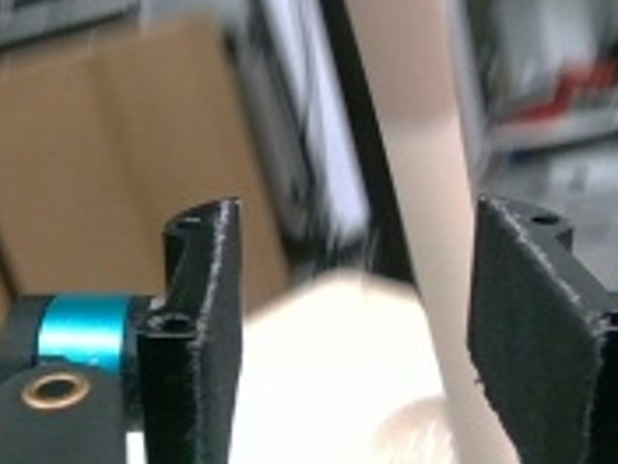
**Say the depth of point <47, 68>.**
1.918 m

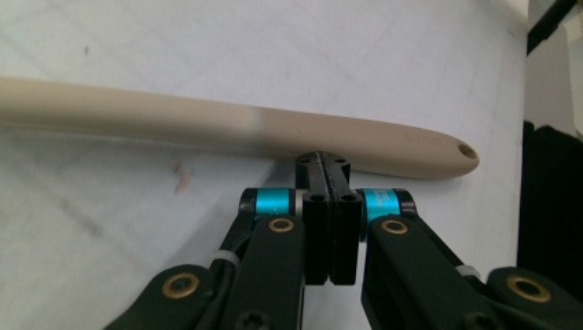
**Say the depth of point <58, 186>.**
0.082 m

